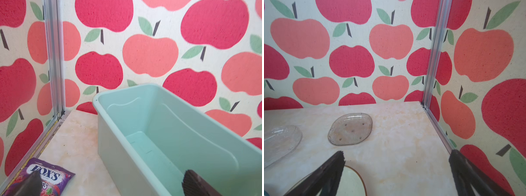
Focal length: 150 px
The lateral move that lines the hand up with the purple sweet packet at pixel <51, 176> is 15 centimetres to the left.
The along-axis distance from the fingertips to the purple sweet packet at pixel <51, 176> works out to 18 centimetres.
